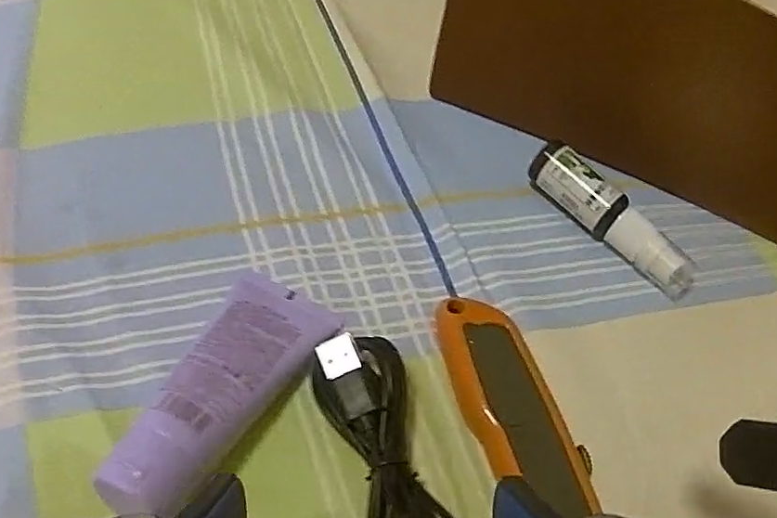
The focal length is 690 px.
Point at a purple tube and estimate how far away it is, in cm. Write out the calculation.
Position in the image: (217, 418)
Edge pixels: (173, 369), (246, 430)
Size in pixels = √((246 − 173)² + (430 − 369)²) = 95 px
Actual size ≈ 3.2 cm
Depth = focal length × actual size / size in pixels = 690 × 3.2 / 95 = 23.2 cm
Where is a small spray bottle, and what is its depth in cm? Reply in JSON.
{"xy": [612, 219], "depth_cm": 29.7}
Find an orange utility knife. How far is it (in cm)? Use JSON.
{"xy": [514, 400], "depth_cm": 24.4}
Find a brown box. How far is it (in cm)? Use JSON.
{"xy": [713, 101], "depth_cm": 28.1}
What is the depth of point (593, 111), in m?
0.317
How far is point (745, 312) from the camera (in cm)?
29.9
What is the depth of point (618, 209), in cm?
29.5
